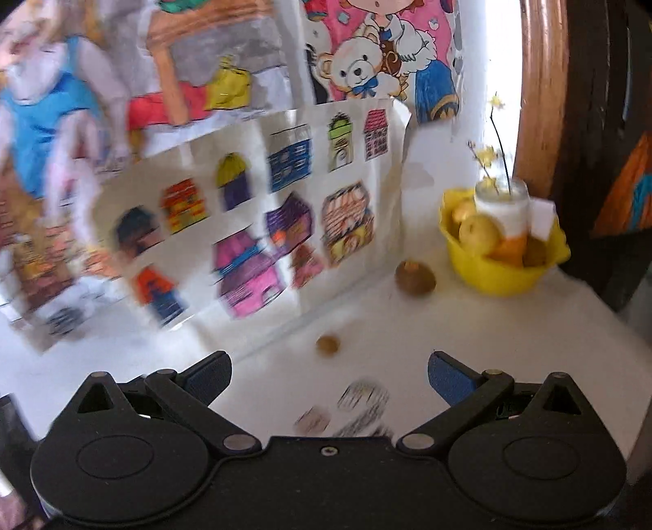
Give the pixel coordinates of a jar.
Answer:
(503, 208)

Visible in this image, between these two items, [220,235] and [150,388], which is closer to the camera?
[150,388]

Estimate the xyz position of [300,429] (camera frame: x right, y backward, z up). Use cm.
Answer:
(-3.4, -33.2, -17.6)

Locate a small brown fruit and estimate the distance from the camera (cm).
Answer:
(328, 345), 39.3 cm

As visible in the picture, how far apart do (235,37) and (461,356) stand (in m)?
0.44

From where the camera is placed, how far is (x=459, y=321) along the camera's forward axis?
0.41 meters

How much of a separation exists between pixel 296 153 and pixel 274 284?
15.6 centimetres

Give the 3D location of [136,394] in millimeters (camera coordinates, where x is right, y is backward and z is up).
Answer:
(-57, -72, -33)

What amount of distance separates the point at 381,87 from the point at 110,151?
0.956ft

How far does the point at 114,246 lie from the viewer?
22.6 centimetres

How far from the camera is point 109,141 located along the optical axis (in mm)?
183

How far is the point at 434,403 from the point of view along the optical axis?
33.2 centimetres

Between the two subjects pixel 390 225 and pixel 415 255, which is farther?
pixel 415 255

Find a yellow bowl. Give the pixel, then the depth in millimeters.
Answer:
(505, 273), 359 millimeters

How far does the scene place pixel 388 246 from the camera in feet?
1.50

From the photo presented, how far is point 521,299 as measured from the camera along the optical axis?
41.4 centimetres

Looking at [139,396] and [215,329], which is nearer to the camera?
[139,396]

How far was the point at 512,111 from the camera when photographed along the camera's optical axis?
369mm

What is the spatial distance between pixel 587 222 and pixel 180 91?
2.550 ft

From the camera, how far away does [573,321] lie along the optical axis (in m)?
0.36
